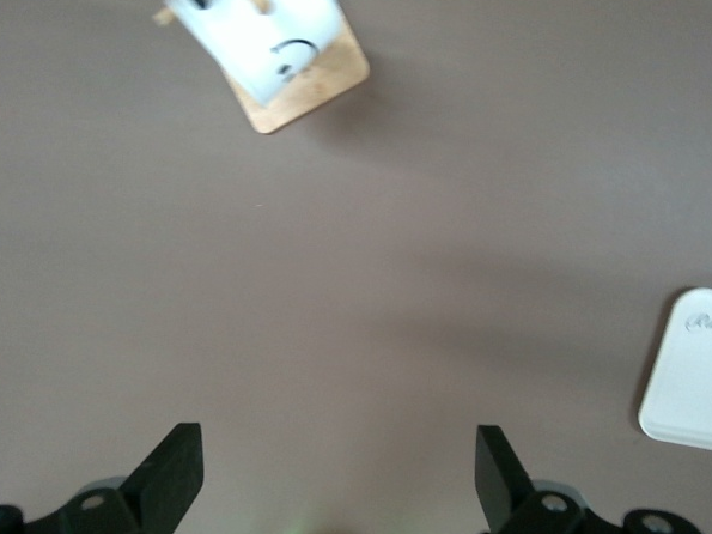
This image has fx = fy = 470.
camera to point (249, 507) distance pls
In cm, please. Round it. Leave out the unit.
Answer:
70
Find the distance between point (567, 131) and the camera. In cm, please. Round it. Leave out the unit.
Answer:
58
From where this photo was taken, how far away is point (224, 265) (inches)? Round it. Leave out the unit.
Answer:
25
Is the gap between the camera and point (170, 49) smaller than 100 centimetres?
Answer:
Yep
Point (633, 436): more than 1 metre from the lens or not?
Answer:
Nope
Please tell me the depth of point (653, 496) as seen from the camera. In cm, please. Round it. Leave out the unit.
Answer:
66
